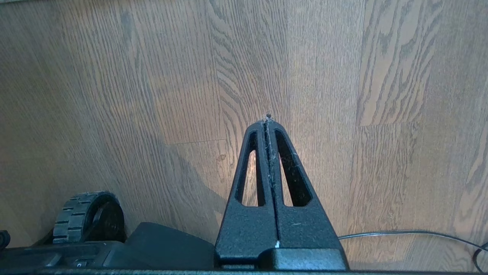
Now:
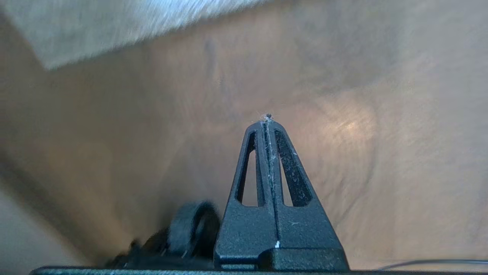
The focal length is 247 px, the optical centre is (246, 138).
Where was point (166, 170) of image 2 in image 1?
[61, 155]
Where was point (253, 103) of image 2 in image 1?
[166, 79]
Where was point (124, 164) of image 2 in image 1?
[1, 148]
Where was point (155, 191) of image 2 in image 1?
[42, 185]
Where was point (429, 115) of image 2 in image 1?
[309, 98]
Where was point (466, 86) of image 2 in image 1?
[330, 75]
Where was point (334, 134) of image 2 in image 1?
[238, 114]
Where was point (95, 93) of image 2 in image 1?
out of view
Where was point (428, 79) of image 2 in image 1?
[306, 67]
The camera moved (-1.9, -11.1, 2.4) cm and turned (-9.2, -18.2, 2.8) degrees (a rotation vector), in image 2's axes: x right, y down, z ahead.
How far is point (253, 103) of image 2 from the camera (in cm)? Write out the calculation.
In image 1: (166, 79)
Lens distortion: small
With the camera's turn undone = (166, 79) rotated by (9.2, 18.2, -2.8) degrees = (242, 41)
Disparity in y = 41 - 103 = -62 px
Pixels from centre = 41 - 138 = -97 px
Depth = (focal length * move down - pixels from centre * move ahead) / disparity = (247 * (-11.1) - (-97) * 2.4) / (-62) = (-2741.7 - (-232.8)) / (-62) = -2508.9 / (-62) = 40.5 cm
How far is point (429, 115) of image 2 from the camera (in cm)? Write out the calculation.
In image 1: (309, 98)
Lens distortion: small
With the camera's turn undone = (309, 98) rotated by (9.2, 18.2, -2.8) degrees = (405, 40)
Disparity in y = 40 - 115 = -75 px
Pixels from centre = 40 - 138 = -98 px
Depth = (focal length * move down - pixels from centre * move ahead) / disparity = (247 * (-11.1) - (-98) * 2.4) / (-75) = (-2741.7 - (-235.2)) / (-75) = -2506.5 / (-75) = 33.4 cm
